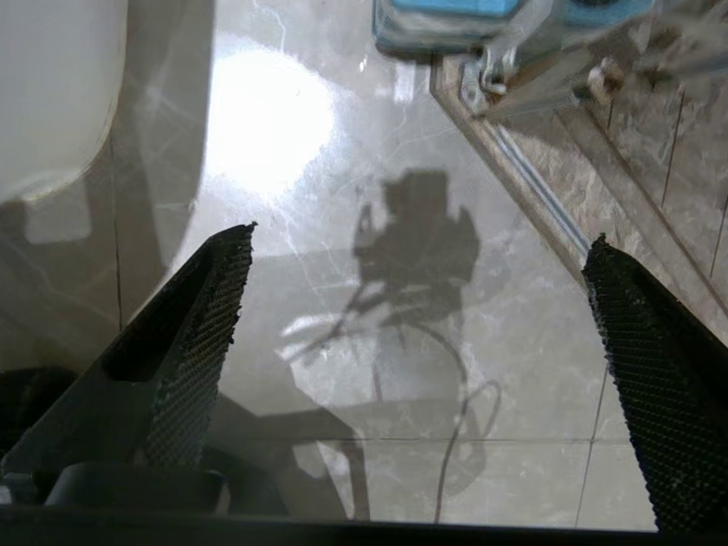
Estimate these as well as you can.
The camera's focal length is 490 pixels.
Question: Is the spot at pixel (496, 450) located more distant from the camera compared to the spot at pixel (253, 193)?
Answer: yes

Question: Compute the norm of the vector from the spot at pixel (77, 194) to the spot at pixel (253, 193). Round it.
Answer: 19 centimeters

Question: what is distance of the spot at pixel (352, 51) to the camera
Round it.
Answer: 52 centimeters

Question: Is the spot at pixel (258, 176) less than 37 centimeters from the camera?
Answer: no

Question: What distance separates the spot at pixel (258, 176) from the spot at pixel (189, 149)? Round it.
Answer: 8 centimeters

Question: What's the distance to the spot at pixel (277, 416) from the camera position? Round it.
Answer: 60 centimeters

